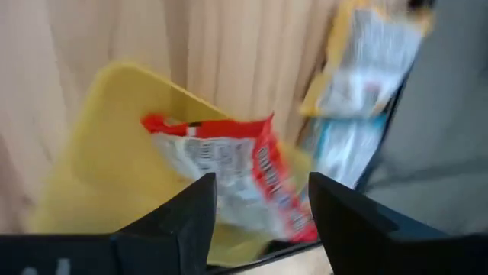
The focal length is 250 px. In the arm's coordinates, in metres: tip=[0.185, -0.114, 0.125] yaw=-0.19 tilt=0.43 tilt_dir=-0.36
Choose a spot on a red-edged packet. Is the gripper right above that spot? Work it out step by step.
Red-edged packet: pixel (228, 176)
Where the gripper would land: (223, 135)
Offset right in the picture ≈ 0.001 m
Offset up in the picture ≈ -0.028 m
Picture right, in the arm's axes = (cos(yaw), sin(yaw)) = (cos(-0.19), sin(-0.19)) = (0.982, -0.189)
Picture up, in the arm's axes = (-sin(yaw), cos(yaw)) = (0.189, 0.982)
Move = offset right · picture right + offset up · picture up = 0.001 · (0.982, -0.189) + (-0.028) · (0.189, 0.982) = (-0.004, -0.028) m
Goal = tip + move = (0.185, -0.114) + (-0.004, -0.028) = (0.181, -0.142) m
Distance to move = √((-0.004)² + (-0.028)²) = 0.028 m
Lined up (within 0.02 m)? 0.028 ≥ 0.02, so no
